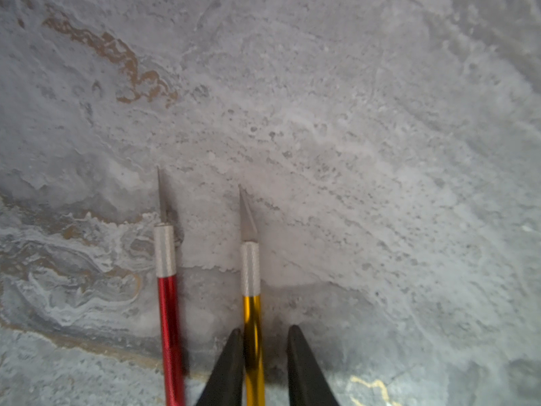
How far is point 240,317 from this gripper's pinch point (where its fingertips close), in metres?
0.013

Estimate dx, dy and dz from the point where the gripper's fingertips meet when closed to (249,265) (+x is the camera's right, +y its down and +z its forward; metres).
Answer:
(-0.007, -0.028, -0.001)

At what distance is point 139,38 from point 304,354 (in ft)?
0.445

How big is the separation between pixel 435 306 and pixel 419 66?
3.56 inches

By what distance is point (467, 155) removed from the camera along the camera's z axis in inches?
3.64

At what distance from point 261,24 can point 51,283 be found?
0.463 feet

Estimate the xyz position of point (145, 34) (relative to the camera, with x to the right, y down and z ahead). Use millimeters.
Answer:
(-54, -69, 99)

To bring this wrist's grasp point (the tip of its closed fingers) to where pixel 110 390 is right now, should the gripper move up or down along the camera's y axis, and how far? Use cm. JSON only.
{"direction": "down", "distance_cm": 2.7}

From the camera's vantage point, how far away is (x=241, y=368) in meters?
0.085

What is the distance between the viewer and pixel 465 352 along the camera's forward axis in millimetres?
92

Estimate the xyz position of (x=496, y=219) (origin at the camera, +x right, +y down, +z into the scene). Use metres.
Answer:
(0.089, 0.006, 0.092)

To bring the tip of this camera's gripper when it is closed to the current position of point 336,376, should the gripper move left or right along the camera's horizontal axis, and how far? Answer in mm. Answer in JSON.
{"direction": "right", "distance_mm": 30}

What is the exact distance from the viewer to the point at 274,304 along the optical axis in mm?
96

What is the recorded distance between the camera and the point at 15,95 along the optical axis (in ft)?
0.333

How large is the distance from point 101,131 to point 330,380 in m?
0.141

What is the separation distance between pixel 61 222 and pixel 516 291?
0.635ft

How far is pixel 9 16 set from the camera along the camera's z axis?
0.102 meters

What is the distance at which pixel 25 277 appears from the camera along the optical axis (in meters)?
0.101

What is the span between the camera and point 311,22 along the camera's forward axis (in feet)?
0.313

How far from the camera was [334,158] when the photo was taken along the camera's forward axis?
0.095 metres

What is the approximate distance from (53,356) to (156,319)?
53 mm

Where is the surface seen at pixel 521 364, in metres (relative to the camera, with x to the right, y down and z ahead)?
(0.100, 0.060, 0.091)
